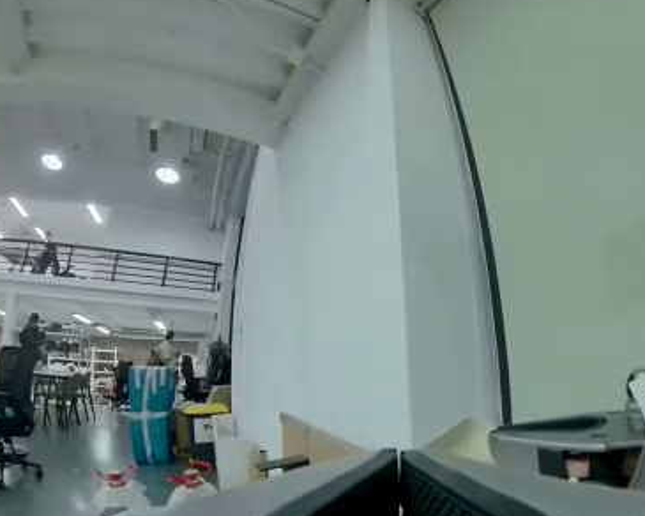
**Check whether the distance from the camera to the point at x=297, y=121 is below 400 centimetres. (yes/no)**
Yes.

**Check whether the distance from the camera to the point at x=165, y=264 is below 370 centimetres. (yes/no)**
No.

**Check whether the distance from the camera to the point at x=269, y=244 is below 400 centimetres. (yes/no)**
Yes.

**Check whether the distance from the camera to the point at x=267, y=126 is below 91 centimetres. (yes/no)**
No.

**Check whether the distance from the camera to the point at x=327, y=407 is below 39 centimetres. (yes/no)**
No.

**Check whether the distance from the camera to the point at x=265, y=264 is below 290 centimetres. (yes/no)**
Yes.

